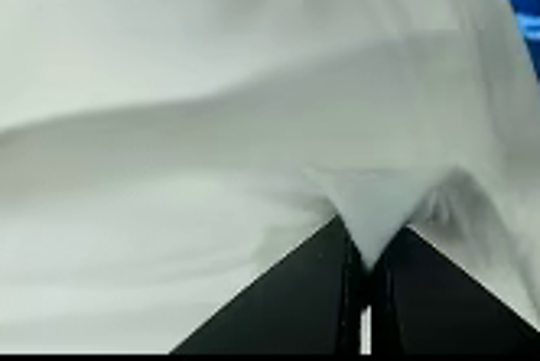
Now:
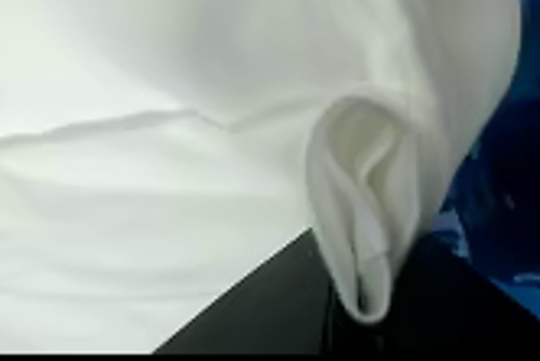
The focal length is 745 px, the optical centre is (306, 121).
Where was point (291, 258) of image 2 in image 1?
on the gripper
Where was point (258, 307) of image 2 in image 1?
on the gripper
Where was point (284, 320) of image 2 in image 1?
on the gripper
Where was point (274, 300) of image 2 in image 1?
on the gripper
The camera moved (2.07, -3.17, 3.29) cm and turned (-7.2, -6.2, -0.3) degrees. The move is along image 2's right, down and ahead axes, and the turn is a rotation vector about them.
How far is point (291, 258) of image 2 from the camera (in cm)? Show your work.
Match in image 1: it moves with the camera, so can't triangulate
Estimated depth ~ 13.3 cm
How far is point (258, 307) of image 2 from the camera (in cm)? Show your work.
Match in image 1: it moves with the camera, so can't triangulate
Estimated depth ~ 11.2 cm
